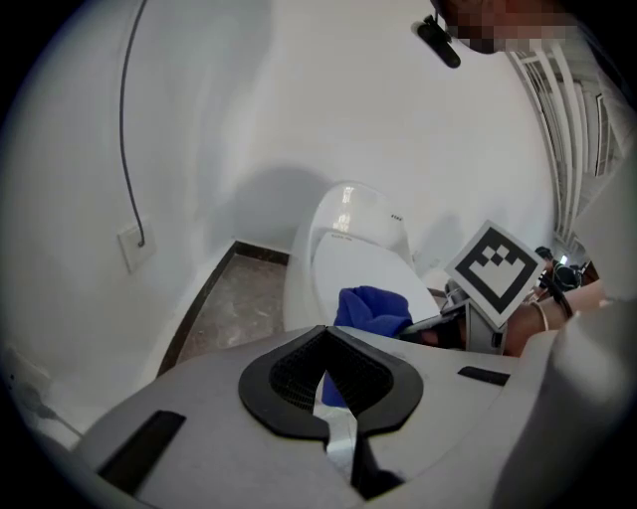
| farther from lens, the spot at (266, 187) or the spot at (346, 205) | spot at (266, 187) |
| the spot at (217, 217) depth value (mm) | 580 |
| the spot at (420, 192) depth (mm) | 791 |
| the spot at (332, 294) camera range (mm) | 278 |
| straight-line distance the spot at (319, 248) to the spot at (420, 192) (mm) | 822 |
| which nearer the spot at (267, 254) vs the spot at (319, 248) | spot at (319, 248) |
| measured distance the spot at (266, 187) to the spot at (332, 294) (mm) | 668 |
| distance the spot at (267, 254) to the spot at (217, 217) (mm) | 386 |
